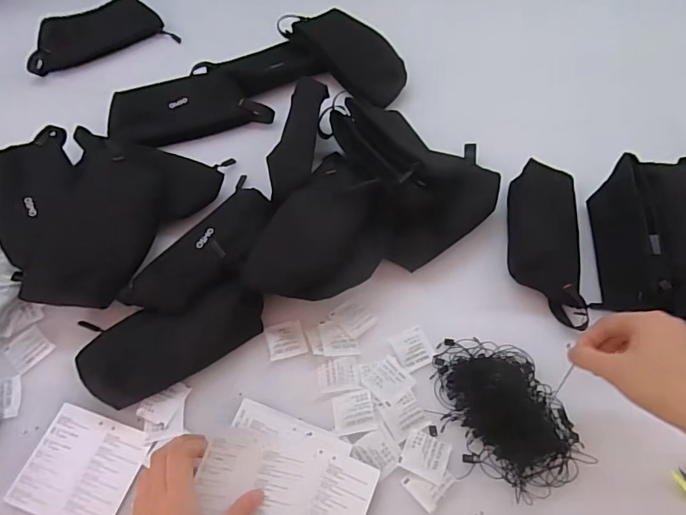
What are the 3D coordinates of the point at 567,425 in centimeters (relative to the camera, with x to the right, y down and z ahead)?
(21.4, 16.1, 43.7)

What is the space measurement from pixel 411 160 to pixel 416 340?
0.20 meters

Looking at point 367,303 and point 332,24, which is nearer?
point 367,303

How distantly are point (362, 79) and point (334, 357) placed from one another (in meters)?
0.43

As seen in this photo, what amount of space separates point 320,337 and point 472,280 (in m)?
0.19

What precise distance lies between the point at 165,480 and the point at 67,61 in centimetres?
67.7

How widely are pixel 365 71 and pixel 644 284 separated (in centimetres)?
46.8

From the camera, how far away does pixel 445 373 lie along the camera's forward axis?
0.47 m

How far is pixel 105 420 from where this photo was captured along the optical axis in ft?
1.45

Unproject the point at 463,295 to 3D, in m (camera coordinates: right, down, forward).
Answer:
(0.137, 0.044, 0.521)

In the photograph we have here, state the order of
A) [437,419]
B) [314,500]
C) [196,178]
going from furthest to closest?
[196,178] > [437,419] > [314,500]

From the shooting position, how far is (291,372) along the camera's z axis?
1.540ft

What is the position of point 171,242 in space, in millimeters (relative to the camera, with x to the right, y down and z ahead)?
(-197, -17, 527)

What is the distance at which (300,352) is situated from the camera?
0.48 meters

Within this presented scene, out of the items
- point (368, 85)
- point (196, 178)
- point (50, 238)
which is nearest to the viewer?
point (50, 238)

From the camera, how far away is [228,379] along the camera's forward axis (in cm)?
45.9

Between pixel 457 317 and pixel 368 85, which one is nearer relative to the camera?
pixel 457 317

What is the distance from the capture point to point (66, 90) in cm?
70.2

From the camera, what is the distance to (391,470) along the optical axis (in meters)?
0.42

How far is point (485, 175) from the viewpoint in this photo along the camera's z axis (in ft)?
1.80

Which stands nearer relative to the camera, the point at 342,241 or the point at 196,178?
the point at 342,241

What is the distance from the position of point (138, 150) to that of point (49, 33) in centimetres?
33.4

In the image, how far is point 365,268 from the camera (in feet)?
1.62
